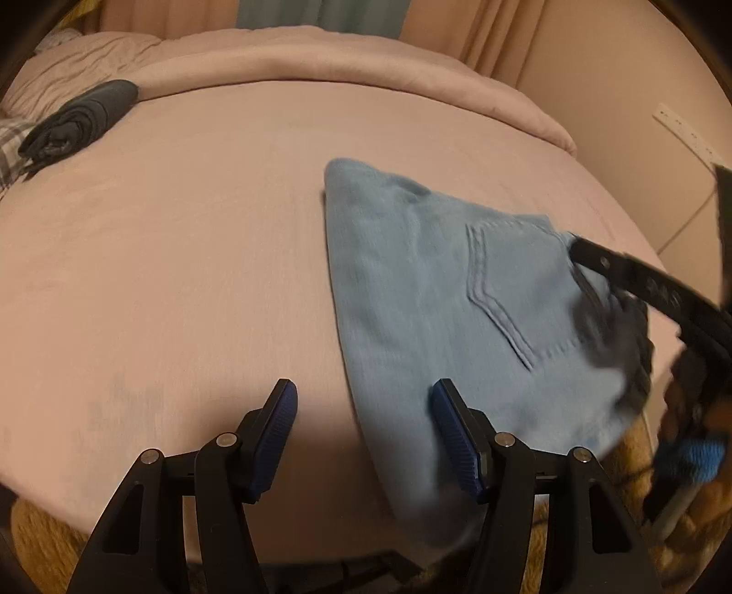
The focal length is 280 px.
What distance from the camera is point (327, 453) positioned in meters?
0.10

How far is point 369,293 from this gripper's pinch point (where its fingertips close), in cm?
4.2

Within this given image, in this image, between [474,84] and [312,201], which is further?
[474,84]

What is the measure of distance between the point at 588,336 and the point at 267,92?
54.9 cm

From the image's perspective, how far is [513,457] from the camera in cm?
6.3

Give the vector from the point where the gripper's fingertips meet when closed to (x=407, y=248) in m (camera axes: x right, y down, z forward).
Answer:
(0.023, -0.068, 0.018)

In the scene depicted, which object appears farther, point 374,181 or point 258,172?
point 258,172

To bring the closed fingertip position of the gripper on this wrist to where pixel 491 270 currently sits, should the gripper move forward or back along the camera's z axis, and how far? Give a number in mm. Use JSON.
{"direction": "forward", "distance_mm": 22}

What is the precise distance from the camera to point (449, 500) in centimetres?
8.9

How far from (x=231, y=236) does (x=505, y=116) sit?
0.74 m

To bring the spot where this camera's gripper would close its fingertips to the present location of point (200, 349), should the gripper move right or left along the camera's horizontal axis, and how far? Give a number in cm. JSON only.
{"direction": "left", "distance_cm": 7.6}

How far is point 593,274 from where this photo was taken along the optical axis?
0.15m

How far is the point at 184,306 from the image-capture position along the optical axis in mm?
124

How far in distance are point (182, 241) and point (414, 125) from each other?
1.140 ft

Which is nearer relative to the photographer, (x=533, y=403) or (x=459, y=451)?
(x=459, y=451)

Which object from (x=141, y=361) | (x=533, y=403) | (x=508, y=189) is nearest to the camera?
(x=141, y=361)

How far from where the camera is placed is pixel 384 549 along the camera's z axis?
0.267 feet

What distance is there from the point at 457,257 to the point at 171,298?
16.1cm

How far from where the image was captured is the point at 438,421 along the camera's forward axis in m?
0.10

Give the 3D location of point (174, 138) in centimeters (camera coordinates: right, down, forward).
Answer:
(-22.5, -20.2, 22.8)

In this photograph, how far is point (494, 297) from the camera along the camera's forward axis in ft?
0.48

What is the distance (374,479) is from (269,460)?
47mm

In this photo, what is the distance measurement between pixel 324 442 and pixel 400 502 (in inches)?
1.57

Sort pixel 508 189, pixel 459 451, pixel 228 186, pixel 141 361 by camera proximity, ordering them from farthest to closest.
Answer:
pixel 508 189
pixel 228 186
pixel 141 361
pixel 459 451

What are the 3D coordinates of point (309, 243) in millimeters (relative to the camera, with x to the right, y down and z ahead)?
(-33, -39, 164)

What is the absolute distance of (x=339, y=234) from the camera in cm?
15.0

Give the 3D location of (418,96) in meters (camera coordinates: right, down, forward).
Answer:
(0.120, -0.477, 0.487)
